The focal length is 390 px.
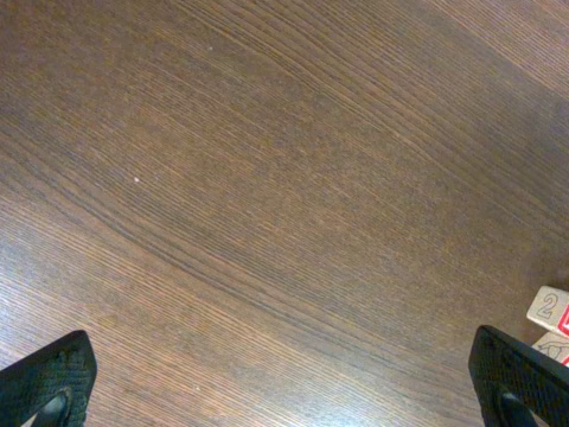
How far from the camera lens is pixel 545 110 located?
1.021 feet

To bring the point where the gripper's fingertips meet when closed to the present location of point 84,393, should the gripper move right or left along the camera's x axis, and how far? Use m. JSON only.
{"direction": "left", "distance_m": 0.047}

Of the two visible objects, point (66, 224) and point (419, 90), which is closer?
point (66, 224)

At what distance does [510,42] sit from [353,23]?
0.427 ft

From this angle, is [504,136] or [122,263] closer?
[122,263]

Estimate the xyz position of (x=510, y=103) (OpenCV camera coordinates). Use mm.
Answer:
(182, -88, 307)

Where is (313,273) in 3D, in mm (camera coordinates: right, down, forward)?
(22, 45, 290)

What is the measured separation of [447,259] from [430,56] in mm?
159

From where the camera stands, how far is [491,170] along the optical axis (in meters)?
0.31

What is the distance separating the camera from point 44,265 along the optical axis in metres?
0.27

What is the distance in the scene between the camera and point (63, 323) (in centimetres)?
26.9

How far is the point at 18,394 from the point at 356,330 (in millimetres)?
256

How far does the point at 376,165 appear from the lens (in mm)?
294

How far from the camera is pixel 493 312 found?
1.016 feet

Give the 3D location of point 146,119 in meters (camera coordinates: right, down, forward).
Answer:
(-0.098, -0.067, 0.272)

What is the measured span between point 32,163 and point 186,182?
105 mm

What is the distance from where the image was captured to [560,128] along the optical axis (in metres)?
0.31

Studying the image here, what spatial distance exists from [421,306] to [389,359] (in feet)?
0.16

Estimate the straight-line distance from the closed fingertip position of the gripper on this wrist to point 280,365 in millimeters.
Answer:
210

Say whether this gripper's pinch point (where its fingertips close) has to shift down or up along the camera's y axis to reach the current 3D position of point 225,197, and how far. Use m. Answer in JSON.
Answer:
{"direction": "up", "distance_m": 0.046}

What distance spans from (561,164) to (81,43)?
38.1 centimetres

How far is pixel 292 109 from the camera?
0.935 ft

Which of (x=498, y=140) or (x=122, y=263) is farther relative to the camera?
(x=498, y=140)

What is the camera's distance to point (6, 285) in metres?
0.26

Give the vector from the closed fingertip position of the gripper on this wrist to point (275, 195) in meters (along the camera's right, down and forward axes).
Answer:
(-0.006, -0.048, 0.190)
